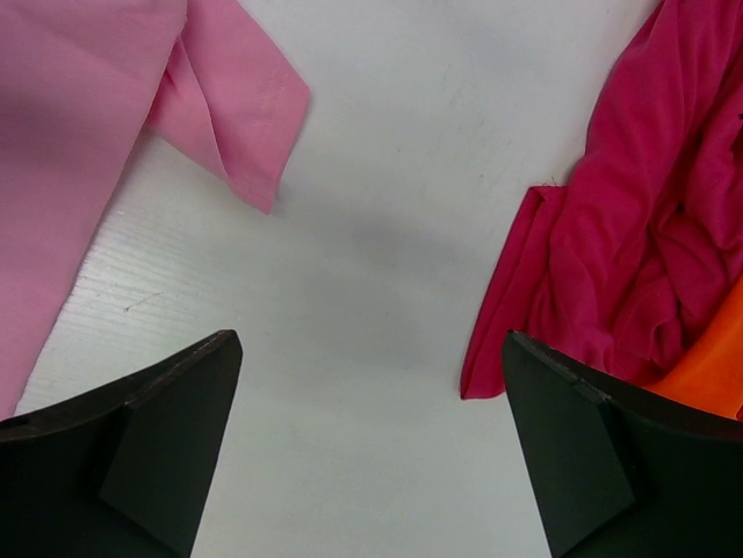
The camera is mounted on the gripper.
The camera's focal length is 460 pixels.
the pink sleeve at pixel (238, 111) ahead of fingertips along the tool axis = 13.1 cm
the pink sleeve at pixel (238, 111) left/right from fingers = left: 6.6 cm
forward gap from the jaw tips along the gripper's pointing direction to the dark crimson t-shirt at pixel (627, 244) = 13.3 cm
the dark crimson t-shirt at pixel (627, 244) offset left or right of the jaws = right: 17.1 cm
